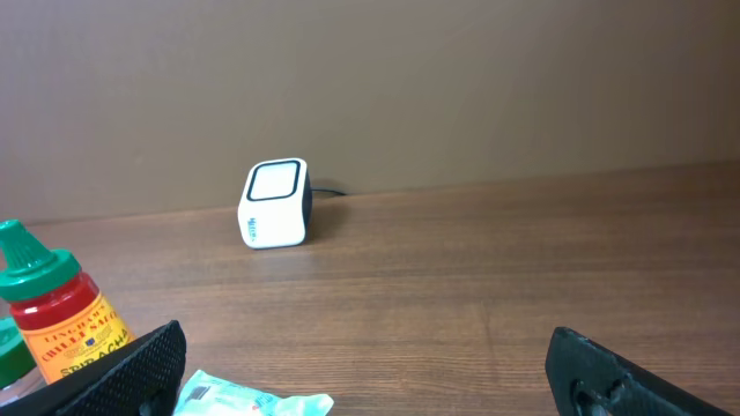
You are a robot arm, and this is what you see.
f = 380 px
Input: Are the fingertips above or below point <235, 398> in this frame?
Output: above
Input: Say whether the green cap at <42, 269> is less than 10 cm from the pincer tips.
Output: no
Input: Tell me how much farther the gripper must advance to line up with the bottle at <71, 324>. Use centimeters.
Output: 10.9 cm
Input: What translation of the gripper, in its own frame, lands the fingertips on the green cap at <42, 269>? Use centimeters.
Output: 19.8 cm to the left, 5.8 cm down and 11.7 cm forward
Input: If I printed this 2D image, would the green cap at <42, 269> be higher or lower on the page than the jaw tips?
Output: higher
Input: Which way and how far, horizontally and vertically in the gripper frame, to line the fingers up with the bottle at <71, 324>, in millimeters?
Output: 187 mm to the left and 94 mm down
